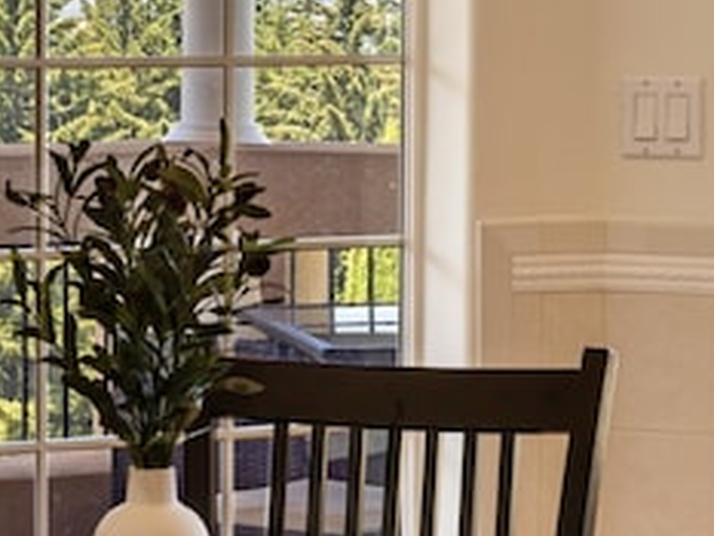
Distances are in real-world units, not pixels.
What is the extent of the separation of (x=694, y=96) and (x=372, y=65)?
53 cm

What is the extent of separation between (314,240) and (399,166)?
0.65 feet

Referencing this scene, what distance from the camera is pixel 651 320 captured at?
3.55 m

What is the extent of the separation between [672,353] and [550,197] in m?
0.31

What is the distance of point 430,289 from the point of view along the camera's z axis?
3644 millimetres

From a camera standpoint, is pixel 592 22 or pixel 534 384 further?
pixel 592 22

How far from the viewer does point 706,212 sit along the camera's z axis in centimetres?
351

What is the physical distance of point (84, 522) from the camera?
11.4 ft

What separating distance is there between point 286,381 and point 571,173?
41.9 inches

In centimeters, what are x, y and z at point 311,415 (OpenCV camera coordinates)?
(-5, 17, 265)

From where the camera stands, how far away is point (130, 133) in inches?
138

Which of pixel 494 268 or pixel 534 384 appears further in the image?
pixel 494 268

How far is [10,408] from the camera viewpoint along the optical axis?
3.43m

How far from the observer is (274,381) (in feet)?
8.79

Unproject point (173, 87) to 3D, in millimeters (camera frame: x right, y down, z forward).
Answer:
(-292, -287, 3540)

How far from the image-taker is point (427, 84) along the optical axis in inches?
144

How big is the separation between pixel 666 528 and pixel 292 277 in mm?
712

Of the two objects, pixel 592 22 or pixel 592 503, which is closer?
pixel 592 503

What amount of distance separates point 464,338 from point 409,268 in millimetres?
191

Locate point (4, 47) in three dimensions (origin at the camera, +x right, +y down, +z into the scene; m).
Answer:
(-0.54, -0.34, 3.42)

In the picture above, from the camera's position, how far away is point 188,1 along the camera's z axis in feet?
11.6
